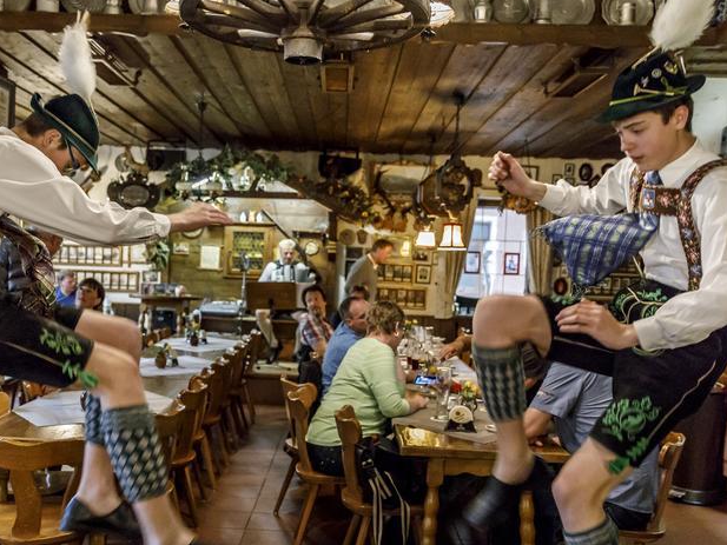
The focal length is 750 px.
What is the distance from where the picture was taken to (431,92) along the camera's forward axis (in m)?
7.24

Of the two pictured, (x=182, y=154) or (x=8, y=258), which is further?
(x=182, y=154)

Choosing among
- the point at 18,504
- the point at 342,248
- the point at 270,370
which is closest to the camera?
the point at 18,504

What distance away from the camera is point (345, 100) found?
7852 millimetres

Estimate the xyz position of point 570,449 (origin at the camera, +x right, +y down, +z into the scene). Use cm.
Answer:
(98, 85, 365)

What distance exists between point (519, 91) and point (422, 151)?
4.19m

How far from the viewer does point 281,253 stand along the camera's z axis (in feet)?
37.4

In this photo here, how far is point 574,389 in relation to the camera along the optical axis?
3.76 metres

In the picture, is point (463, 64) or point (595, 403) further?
point (463, 64)

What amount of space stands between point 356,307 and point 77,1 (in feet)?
9.76

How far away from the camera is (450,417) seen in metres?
4.07

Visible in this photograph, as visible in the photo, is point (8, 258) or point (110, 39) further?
point (110, 39)

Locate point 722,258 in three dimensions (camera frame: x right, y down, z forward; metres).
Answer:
(0.78, -0.03, 1.72)

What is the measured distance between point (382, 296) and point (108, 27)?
7294 mm

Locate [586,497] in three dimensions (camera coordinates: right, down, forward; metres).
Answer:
(0.52, 0.53, 1.80)

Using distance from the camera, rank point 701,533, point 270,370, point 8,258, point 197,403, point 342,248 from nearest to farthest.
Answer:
point 8,258 < point 197,403 < point 701,533 < point 270,370 < point 342,248

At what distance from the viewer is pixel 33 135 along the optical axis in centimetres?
189

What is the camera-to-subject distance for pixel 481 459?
3727 mm

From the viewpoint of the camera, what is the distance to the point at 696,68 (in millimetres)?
6068

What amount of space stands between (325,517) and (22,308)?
423 centimetres

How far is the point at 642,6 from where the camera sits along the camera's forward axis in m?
5.24

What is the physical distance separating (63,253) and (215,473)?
24.4ft

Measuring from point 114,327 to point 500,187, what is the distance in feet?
3.74
